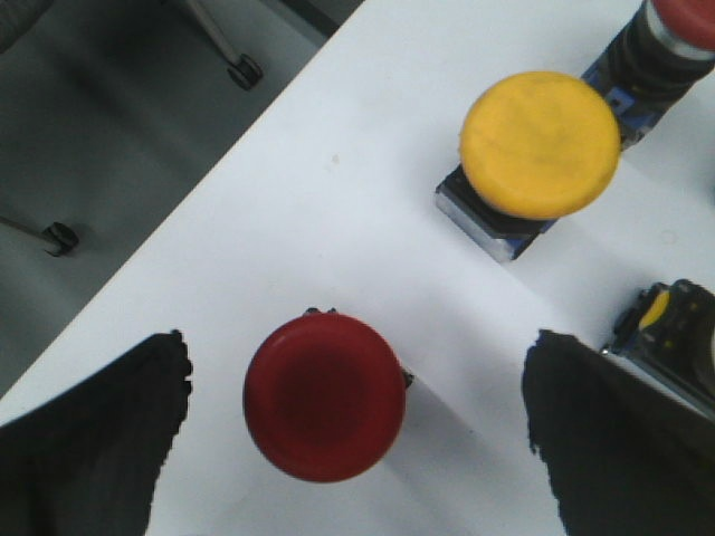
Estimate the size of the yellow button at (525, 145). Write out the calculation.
Actual size ≈ 3.9 cm
Edges: (460, 145), (619, 145)
Size in pixels = 619 - 460 = 159 px
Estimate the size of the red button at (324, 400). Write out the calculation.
Actual size ≈ 3.6 cm
Edges: (324, 314), (324, 481)
Size in pixels = 481 - 314 = 167 px
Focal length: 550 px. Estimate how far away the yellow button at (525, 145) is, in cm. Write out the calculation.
Distance from the camera = focal length · actual size / size in pixels = 550 · 3.9 / 159 = 13.5 cm
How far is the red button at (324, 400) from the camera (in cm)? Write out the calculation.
Distance from the camera = focal length · actual size / size in pixels = 550 · 3.6 / 167 = 11.9 cm
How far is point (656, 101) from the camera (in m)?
0.180
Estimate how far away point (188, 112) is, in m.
1.015
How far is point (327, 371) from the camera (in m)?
0.121
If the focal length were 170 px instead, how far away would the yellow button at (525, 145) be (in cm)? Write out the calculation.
Distance from the camera = focal length · actual size / size in pixels = 170 · 3.9 / 159 = 4.2 cm
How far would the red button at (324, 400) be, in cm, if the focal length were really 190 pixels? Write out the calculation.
Distance from the camera = focal length · actual size / size in pixels = 190 · 3.6 / 167 = 4.1 cm
